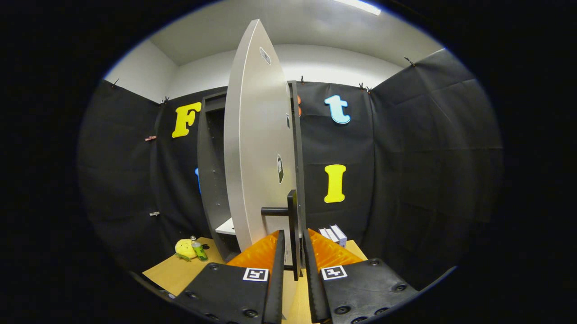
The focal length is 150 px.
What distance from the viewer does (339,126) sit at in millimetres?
387

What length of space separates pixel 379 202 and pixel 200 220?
1.903 ft

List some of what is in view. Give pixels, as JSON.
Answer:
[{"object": "flat black plate", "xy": [226, 288]}, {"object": "small square black-and-white marker", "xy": [255, 275]}, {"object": "half-open cabinet door", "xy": [257, 149]}, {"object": "dark handle", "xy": [291, 225]}]

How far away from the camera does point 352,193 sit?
1.299 ft

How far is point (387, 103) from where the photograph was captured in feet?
1.053

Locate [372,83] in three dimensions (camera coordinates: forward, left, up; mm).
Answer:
(392, -290, 355)

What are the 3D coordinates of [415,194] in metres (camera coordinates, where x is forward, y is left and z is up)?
(0.266, -0.304, -0.075)

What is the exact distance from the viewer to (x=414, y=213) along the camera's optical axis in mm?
261

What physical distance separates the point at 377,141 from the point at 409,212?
0.815 ft

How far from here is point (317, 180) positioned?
1.304ft

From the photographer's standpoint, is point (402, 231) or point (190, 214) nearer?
point (402, 231)

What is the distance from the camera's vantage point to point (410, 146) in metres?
0.278

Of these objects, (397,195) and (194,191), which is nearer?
(397,195)

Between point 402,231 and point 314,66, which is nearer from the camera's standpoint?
point 402,231

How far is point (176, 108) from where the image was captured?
38.4 centimetres

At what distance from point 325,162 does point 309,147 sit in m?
0.061

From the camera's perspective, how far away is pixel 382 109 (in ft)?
1.136

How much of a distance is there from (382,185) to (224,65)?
0.774 metres
